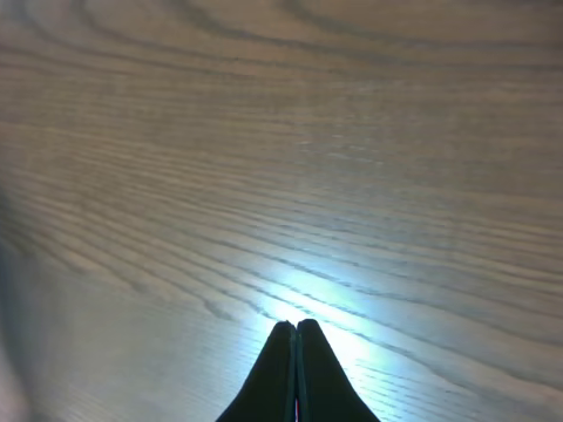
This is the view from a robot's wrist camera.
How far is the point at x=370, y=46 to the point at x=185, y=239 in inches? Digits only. 8.0
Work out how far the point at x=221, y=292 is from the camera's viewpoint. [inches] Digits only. 12.3
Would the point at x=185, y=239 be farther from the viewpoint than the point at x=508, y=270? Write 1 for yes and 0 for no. 1
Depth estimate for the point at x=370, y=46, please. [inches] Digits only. 9.3
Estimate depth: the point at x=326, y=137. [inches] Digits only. 10.1
